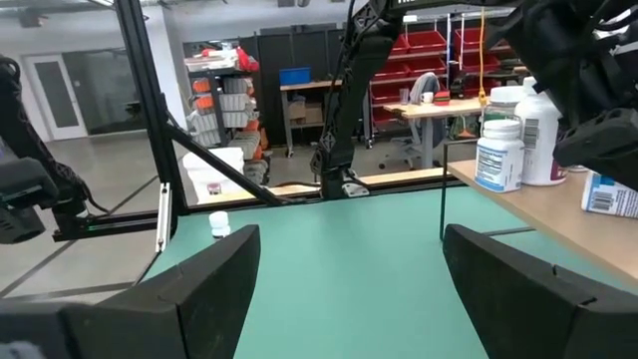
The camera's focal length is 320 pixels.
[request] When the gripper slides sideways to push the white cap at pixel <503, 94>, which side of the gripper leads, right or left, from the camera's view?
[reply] right
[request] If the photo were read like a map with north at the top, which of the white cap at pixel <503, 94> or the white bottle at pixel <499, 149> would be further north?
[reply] the white cap
